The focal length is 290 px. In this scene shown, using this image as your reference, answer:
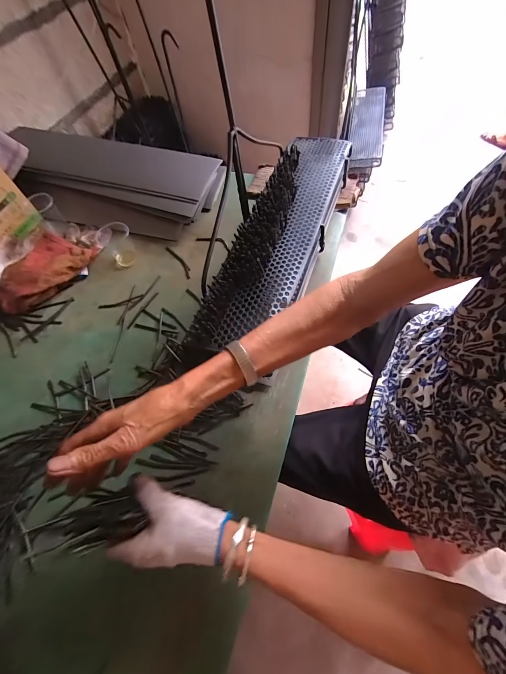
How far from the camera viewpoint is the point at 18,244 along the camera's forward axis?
2.381 ft

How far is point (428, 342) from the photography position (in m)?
0.434

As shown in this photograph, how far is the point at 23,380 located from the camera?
1.834 feet

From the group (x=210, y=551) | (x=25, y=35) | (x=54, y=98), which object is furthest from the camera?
(x=54, y=98)

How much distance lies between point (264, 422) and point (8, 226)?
738 millimetres

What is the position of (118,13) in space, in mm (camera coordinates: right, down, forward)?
(-513, -1251, 1147)

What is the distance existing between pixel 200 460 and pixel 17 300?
50.2 cm

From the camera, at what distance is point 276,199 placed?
558 millimetres

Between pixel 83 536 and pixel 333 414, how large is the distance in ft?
1.369

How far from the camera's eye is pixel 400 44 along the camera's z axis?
157.4cm

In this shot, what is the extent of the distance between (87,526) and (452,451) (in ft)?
1.335

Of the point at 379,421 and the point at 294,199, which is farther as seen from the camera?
the point at 294,199

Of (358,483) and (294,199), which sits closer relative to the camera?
(358,483)

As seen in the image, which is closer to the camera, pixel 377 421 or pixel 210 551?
pixel 210 551

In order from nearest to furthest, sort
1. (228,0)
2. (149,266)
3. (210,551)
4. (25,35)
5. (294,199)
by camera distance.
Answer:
(210,551) → (294,199) → (149,266) → (228,0) → (25,35)

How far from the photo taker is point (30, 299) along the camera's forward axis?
62.8 centimetres

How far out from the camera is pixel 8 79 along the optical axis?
922 mm

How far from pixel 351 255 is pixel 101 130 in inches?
48.11

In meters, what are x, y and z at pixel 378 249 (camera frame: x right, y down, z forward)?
(0.613, -0.423, 1.380)

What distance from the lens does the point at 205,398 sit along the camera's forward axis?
0.322m

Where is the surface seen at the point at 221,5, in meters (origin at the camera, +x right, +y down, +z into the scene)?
(-0.090, -0.992, 0.870)

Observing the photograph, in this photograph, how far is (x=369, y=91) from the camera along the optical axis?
1.395 m

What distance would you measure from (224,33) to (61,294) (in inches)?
41.59
